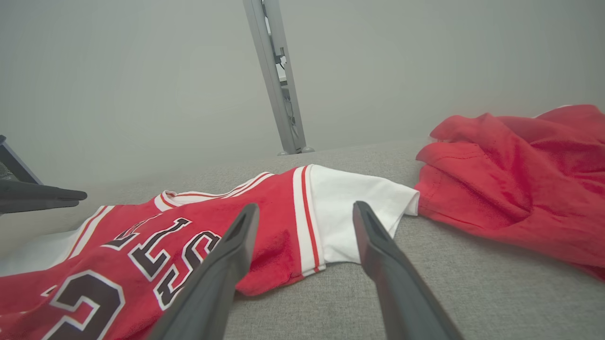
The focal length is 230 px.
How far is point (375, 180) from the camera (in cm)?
22.1
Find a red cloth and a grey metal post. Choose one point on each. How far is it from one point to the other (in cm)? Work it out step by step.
Red cloth: at (520, 189), depth ≈ 18.2 cm
Grey metal post: at (276, 80), depth ≈ 57.1 cm
Gap in the image plane ≈ 33.4 cm
Depth gap = 57.1 − 18.2 = 38.9 cm
Distance = √(gap in the image plane² + depth gap²) = √(33.4² + 38.9²) = 51.3 cm
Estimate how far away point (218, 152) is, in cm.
67.8
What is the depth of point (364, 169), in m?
0.297
